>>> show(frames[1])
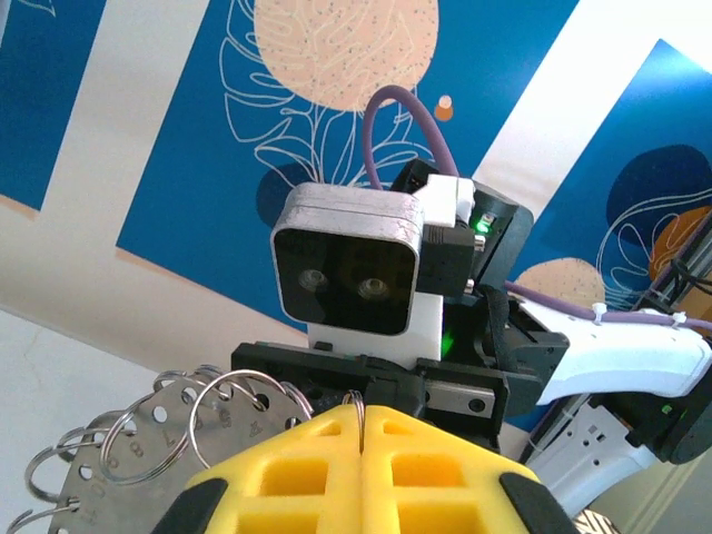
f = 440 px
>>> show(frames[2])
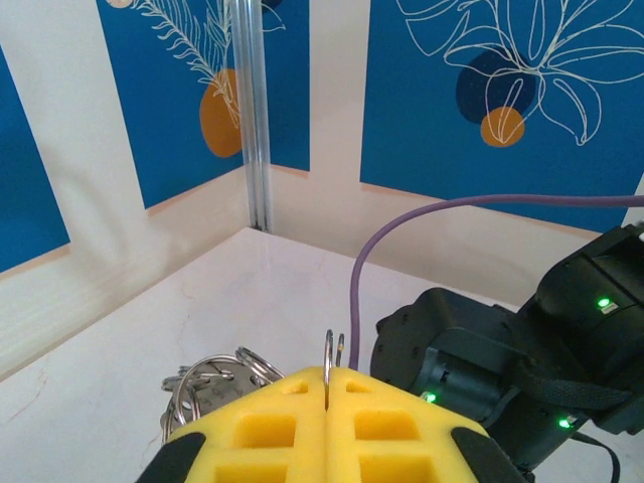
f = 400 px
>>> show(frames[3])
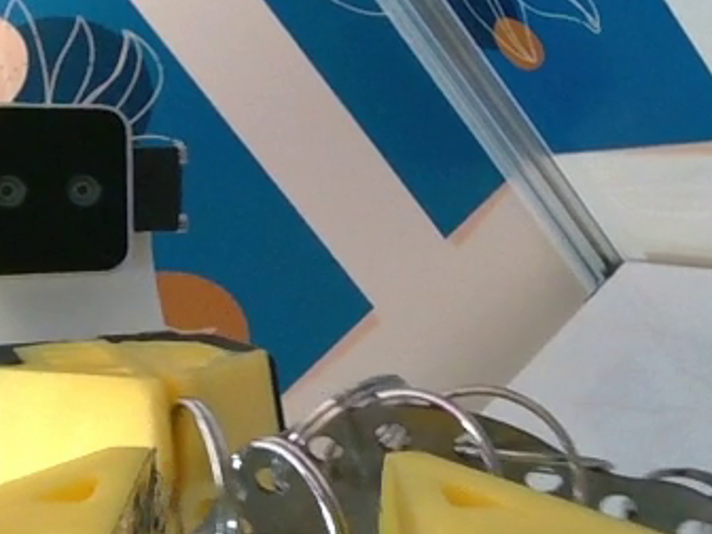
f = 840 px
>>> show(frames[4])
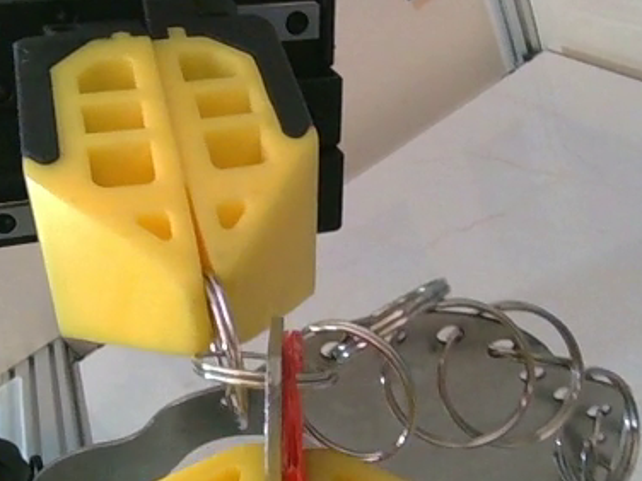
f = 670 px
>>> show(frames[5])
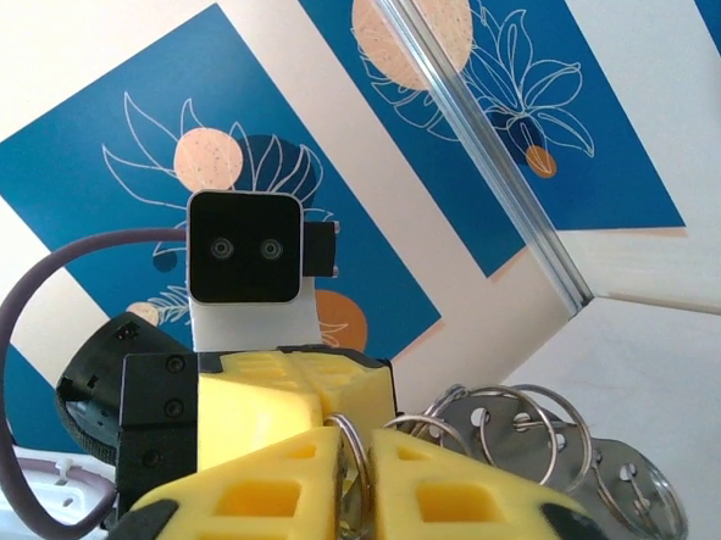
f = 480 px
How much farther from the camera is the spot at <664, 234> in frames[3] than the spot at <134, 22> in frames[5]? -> 7.0 inches
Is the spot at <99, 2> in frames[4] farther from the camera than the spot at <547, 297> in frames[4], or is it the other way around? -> the spot at <547, 297> in frames[4]
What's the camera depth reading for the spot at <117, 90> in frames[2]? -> 21.7 inches
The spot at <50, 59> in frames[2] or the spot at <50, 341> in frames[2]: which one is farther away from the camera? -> the spot at <50, 341> in frames[2]
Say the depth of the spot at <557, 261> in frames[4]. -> 24.0 inches
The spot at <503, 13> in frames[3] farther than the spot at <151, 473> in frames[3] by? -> 27.7 inches
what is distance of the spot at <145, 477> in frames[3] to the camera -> 3.3 inches
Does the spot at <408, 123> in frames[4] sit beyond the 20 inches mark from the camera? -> yes
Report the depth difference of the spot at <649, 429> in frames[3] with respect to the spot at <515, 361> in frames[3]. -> -10.0 inches
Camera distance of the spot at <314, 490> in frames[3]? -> 5.3 inches
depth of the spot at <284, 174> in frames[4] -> 4.4 inches
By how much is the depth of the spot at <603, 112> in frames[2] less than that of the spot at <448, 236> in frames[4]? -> 6.6 inches
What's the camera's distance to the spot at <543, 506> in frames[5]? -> 2.5 inches
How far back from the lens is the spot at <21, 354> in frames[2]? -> 20.6 inches
